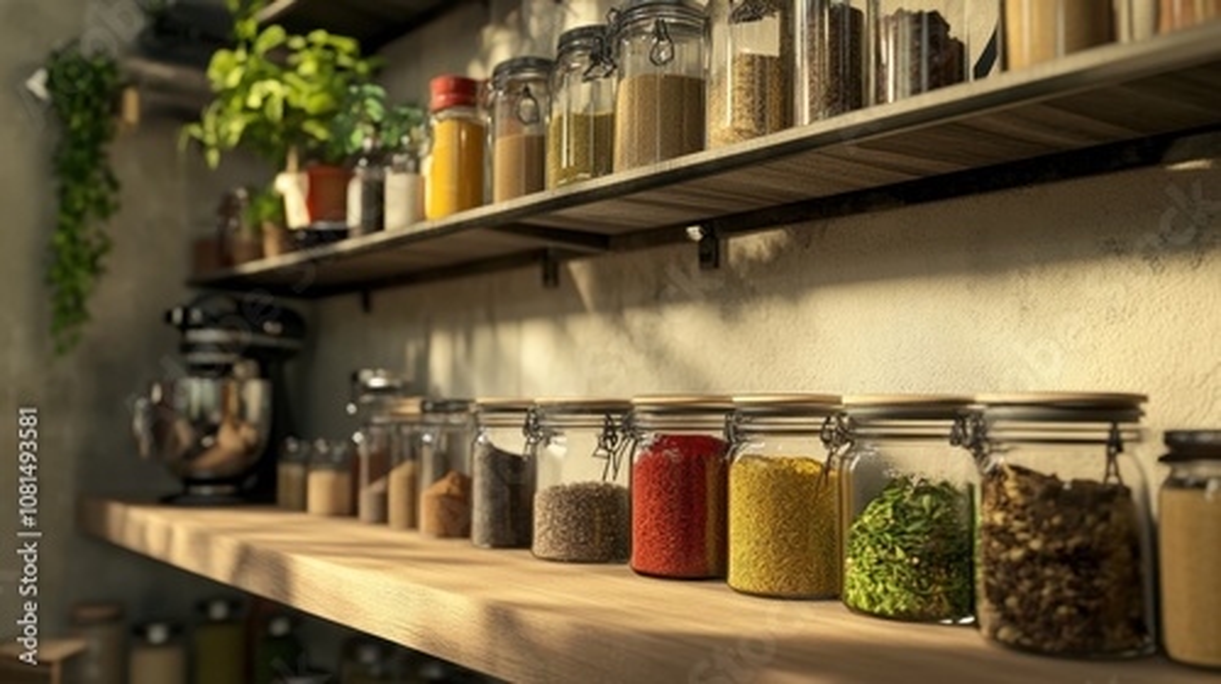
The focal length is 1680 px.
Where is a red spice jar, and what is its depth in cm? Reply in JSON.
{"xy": [680, 484], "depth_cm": 148.9}
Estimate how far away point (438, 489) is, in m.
1.77
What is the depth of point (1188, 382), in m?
1.36
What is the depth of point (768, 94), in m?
1.46
